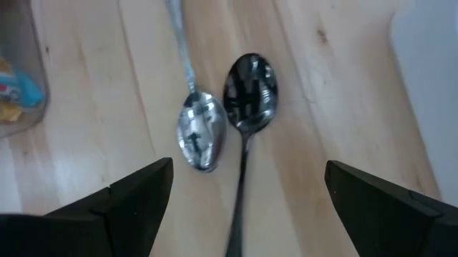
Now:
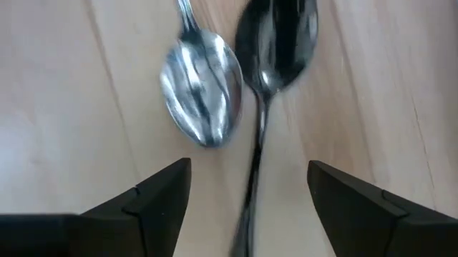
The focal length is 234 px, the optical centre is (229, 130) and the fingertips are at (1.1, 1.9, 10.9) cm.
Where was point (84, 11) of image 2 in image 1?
[132, 82]
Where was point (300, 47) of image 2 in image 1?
[265, 100]
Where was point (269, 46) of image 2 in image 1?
[243, 102]
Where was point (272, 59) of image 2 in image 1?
[246, 111]
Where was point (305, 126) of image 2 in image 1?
[278, 156]
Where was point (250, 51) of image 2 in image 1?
[233, 104]
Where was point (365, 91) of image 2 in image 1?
[324, 129]
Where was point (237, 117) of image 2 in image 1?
[221, 151]
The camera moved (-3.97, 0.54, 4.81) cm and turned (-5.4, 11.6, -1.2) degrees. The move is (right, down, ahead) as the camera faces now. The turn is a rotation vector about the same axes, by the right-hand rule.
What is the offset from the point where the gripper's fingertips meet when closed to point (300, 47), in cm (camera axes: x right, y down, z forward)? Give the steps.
In image 1: (265, 100)
Lens distortion: small
With the camera's turn undone = (265, 100) rotated by (5.4, -11.6, 1.2) degrees = (218, 78)
Shift in x = 218 - 300 = -82 px
Pixels from centre = 218 - 229 = -11 px
Depth = (focal length × move right - pixels from centre × move ahead) / shift = (234 × (-3.97) - (-11) × 4.81) / (-82) = (-928.98 - (-52.91)) / (-82) = -876.07 / (-82) = 10.7 cm
Right of the camera = (x - centre x) × depth / focal length = (300 - 229) × 10.7 / 234 = 3.2 cm
Down from the camera = (y - centre y) × depth / focal length = (47 - 130) × 10.7 / 234 = -3.8 cm
Offset = (right, down, depth) - fingertips = (3.2, -3.8, 10.7) - (1.1, 1.9, 10.9) = (2.1, -5.7, -0.2) cm
Between the fingers? no
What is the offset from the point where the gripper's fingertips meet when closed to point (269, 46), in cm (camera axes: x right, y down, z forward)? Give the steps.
In image 1: (243, 102)
Lens distortion: small
With the camera's turn undone = (243, 102) rotated by (5.4, -11.6, 1.2) degrees = (196, 79)
Shift in x = 196 - 269 = -73 px
Pixels from centre = 196 - 229 = -33 px
Depth = (focal length × move right - pixels from centre × move ahead) / shift = (234 × (-3.97) - (-33) × 4.81) / (-73) = (-928.98 - (-158.73)) / (-73) = -770.25 / (-73) = 10.6 cm
Right of the camera = (x - centre x) × depth / focal length = (269 - 229) × 10.6 / 234 = 1.8 cm
Down from the camera = (y - centre y) × depth / focal length = (46 - 130) × 10.6 / 234 = -3.8 cm
Offset = (right, down, depth) - fingertips = (1.8, -3.8, 10.6) - (1.1, 1.9, 10.9) = (0.7, -5.7, -0.3) cm
Between the fingers? no
